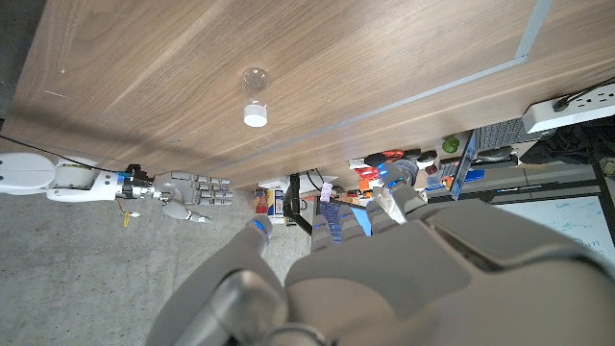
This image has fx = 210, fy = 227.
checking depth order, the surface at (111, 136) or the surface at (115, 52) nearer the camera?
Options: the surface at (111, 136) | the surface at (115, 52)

the surface at (115, 52)

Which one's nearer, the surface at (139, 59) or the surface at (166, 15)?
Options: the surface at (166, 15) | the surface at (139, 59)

the surface at (166, 15)

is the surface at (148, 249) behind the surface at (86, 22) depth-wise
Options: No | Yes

Yes

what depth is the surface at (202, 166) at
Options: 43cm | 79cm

79cm

